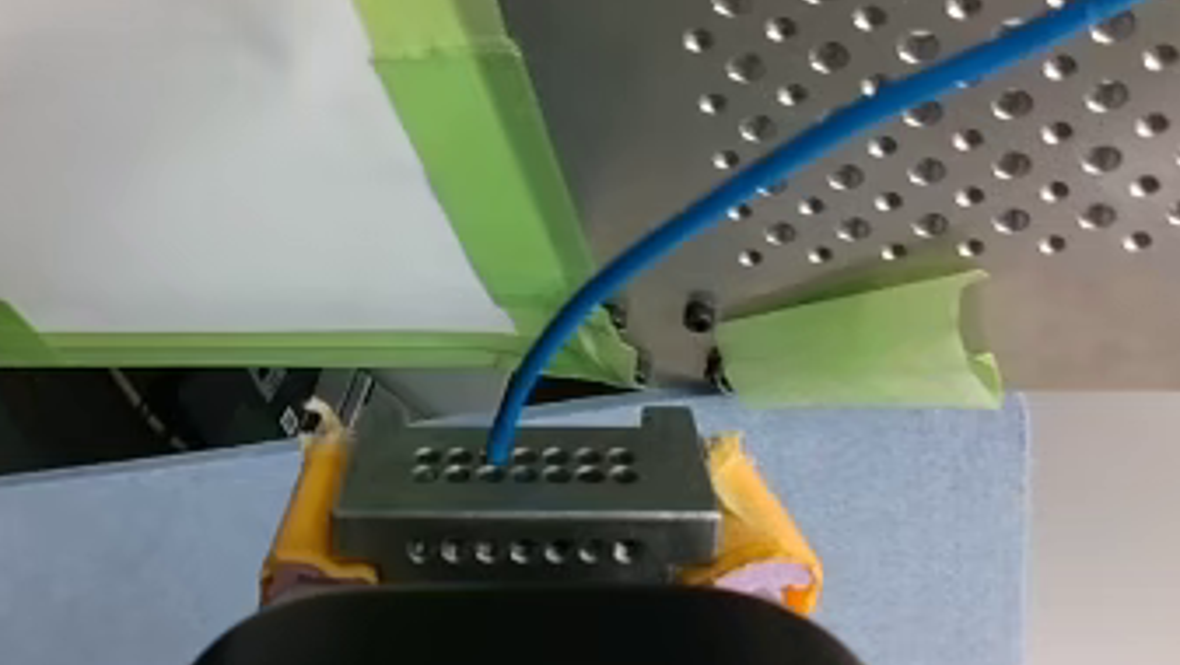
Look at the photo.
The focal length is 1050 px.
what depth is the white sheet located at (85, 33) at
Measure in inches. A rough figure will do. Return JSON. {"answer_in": 13}
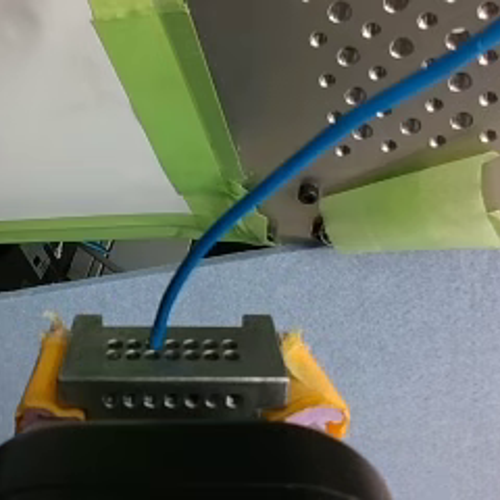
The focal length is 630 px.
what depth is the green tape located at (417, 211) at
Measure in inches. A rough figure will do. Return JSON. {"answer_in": 12}
